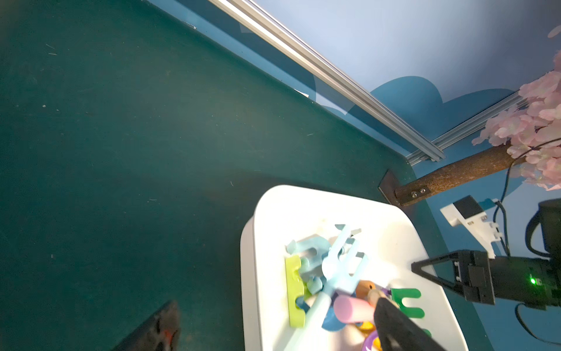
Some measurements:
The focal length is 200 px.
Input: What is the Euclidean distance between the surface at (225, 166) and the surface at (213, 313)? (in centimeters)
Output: Just about 15.7 centimeters.
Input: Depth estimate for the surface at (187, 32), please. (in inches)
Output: Depth: 12.8 inches.
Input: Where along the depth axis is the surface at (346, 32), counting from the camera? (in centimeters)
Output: Around 40.9 centimeters.
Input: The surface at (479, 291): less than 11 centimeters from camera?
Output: no
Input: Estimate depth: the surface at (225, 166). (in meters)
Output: That's 0.263 meters.
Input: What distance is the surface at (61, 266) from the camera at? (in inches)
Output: The surface at (61, 266) sits about 5.8 inches away.
